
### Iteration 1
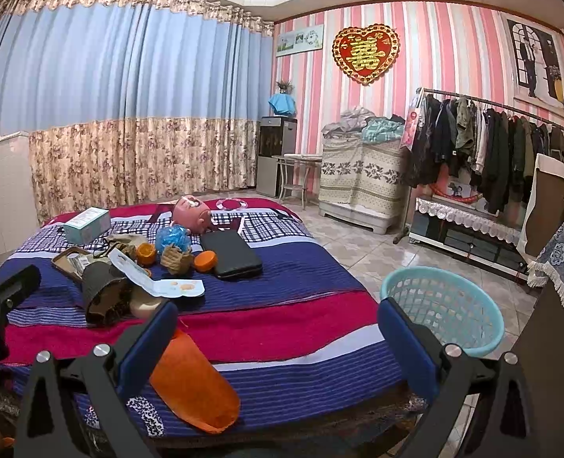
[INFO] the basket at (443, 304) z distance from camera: 42.7 centimetres
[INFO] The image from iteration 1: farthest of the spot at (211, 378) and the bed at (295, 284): The bed at (295, 284)

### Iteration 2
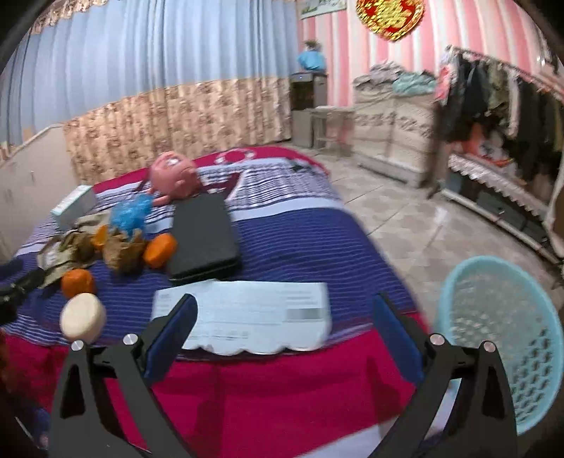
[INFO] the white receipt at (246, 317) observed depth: 14.1 centimetres
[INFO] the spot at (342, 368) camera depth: 12.3 centimetres

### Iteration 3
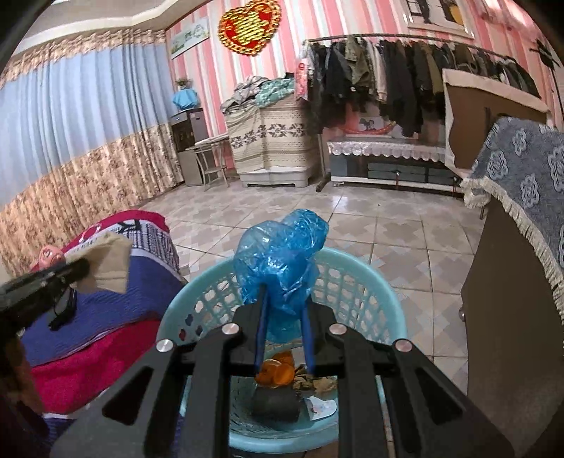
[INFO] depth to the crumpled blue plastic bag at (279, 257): 11.1 centimetres
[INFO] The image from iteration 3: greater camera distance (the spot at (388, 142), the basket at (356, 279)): The spot at (388, 142)

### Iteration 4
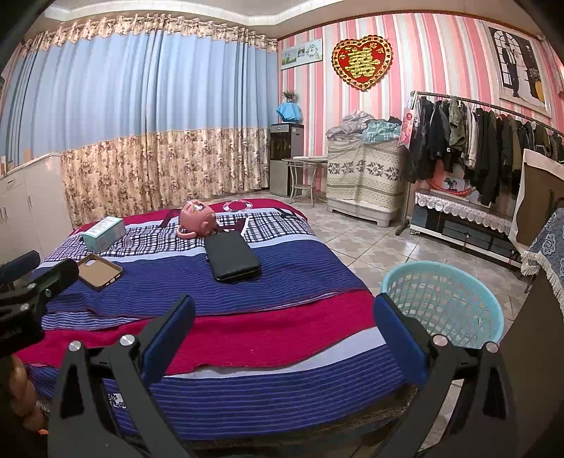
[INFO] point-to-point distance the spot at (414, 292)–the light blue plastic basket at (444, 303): 8.1 centimetres
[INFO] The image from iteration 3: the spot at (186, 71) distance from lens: 217.7 centimetres
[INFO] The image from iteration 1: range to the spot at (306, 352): 25.0 centimetres
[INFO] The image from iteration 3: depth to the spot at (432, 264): 85.7 centimetres
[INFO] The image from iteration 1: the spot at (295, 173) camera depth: 294.1 centimetres
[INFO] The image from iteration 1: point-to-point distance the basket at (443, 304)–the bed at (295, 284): 34.7 centimetres
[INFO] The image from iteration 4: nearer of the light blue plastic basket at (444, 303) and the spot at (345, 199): The light blue plastic basket at (444, 303)
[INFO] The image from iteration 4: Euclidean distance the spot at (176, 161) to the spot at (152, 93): 91.0 centimetres
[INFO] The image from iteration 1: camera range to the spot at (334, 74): 239.6 centimetres
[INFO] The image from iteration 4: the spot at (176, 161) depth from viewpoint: 228.1 centimetres
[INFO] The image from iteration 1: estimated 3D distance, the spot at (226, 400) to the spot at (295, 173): 290.3 centimetres
